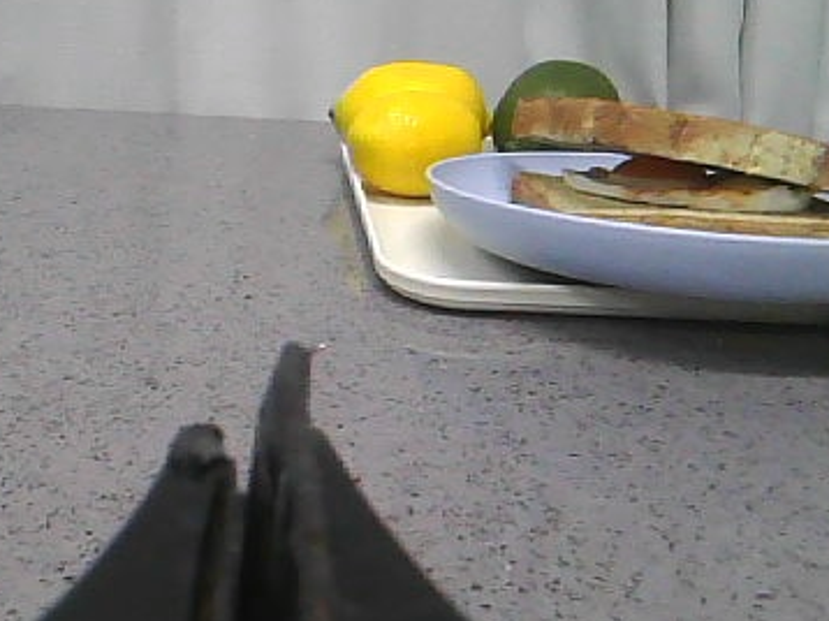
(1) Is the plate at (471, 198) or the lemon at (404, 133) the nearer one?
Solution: the plate
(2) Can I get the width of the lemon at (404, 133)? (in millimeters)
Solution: 69mm
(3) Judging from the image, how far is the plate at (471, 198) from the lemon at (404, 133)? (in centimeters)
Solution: 13.8cm
